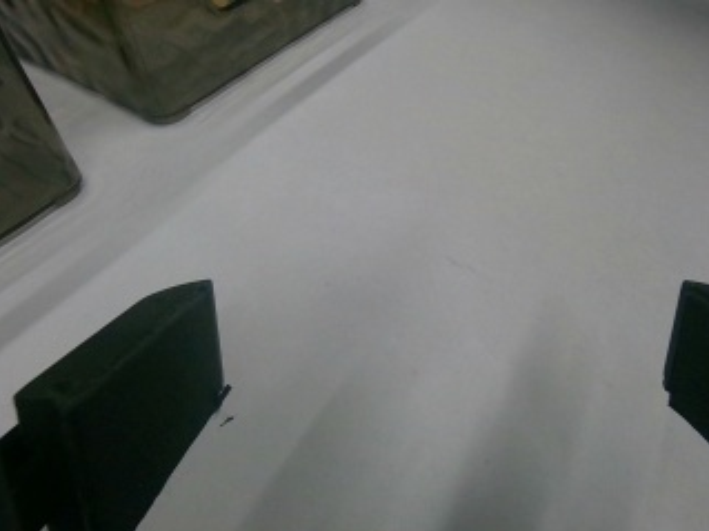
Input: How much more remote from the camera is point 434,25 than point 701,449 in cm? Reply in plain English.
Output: Point 434,25 sits 13.6 cm further back.
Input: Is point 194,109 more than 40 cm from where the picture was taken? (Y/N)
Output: N
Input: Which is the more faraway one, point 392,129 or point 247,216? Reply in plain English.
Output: It would be point 392,129.
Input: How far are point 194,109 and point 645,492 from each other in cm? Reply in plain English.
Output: Just about 20.7 cm.
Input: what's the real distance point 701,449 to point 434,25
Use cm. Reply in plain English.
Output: 23.2 cm
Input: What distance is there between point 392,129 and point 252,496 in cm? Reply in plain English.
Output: Looks like 14.7 cm.
